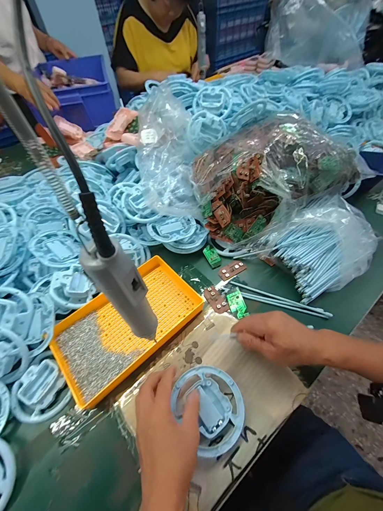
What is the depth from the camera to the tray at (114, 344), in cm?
40.4
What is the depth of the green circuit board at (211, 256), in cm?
50.3
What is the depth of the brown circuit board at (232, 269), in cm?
48.3
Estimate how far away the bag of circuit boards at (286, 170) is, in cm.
51.1
